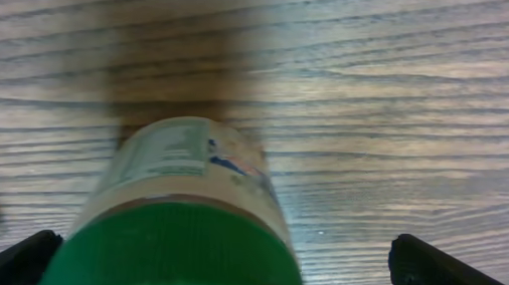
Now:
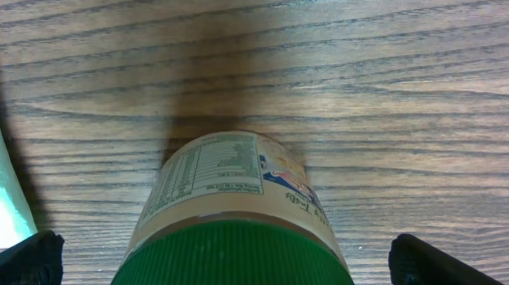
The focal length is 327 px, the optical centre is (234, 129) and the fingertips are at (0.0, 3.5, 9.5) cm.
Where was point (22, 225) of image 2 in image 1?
out of view
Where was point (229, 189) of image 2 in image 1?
[171, 172]
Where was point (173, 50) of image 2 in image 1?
[122, 33]
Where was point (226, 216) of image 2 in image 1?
[163, 199]
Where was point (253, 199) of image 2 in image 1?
[194, 181]
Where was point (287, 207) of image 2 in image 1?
[229, 189]
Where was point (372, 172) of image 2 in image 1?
[330, 156]
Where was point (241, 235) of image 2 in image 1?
[173, 217]
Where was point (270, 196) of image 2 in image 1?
[212, 178]
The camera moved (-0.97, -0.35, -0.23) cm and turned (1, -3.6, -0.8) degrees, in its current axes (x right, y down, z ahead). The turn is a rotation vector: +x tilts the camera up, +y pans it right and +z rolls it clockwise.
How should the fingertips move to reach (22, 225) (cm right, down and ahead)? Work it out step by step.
Match in image 1: out of view, so can't triangulate
Depth by eye ~ 13.1 cm
Right of the camera = (x - centre x) * depth / focal length = (22 - 234) * 13.1 / 327 = -8.5 cm
Down from the camera = (y - centre y) * depth / focal length = (225 - 129) * 13.1 / 327 = 3.8 cm
Offset = (right, down, depth) - fingertips = (-8.5, 3.8, 13.1) - (0.0, 3.5, 9.5) = (-8.5, 0.3, 3.6) cm
Between the fingers? no
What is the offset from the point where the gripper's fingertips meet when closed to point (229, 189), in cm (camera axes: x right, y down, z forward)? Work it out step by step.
Match in image 1: (171, 172)
Lens distortion: small
Corrected for the turn = (171, 172) rotated by (-1, 3.6, 0.8) degrees = (191, 177)
Parallax in x = 191 - 229 = -38 px
Pixels from centre = 191 - 234 = -43 px
Depth = (focal length * move right - pixels from centre * move ahead) / parallax = (327 * (-0.97) - (-43) * (-0.23)) / (-38) = (-317.19 - 9.89) / (-38) = -327.08 / (-38) = 8.6 cm
Right of the camera = (x - centre x) * depth / focal length = (229 - 234) * 8.6 / 327 = -0.1 cm
Down from the camera = (y - centre y) * depth / focal length = (189 - 129) * 8.6 / 327 = 1.6 cm
Offset = (right, down, depth) - fingertips = (-0.1, 1.6, 8.6) - (0.0, 3.5, 9.5) = (-0.1, -1.9, -0.9) cm
Between the fingers? no
